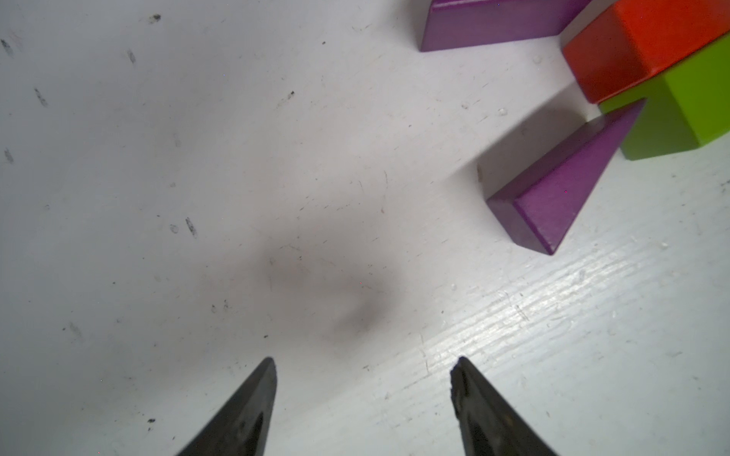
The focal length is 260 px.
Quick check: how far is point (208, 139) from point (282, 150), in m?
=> about 0.043 m
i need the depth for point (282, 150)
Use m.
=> about 0.137 m
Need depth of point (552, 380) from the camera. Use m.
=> about 0.132 m
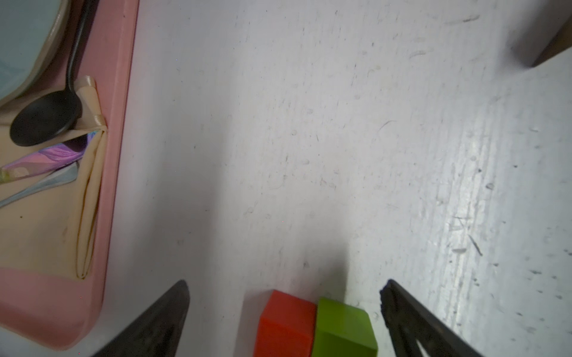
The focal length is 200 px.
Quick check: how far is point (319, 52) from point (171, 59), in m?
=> about 0.118 m
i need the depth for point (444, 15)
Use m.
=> about 0.118 m
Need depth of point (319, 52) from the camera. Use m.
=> about 0.134 m
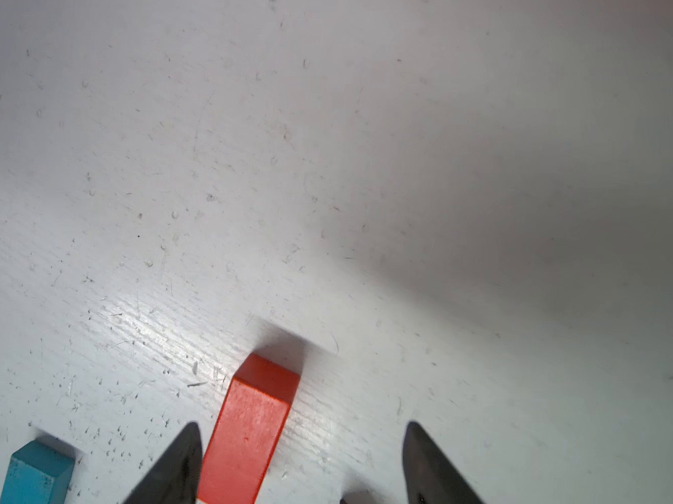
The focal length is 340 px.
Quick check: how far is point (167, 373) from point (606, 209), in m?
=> about 0.232 m
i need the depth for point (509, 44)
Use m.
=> about 0.164 m
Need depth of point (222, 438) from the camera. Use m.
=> about 0.154 m
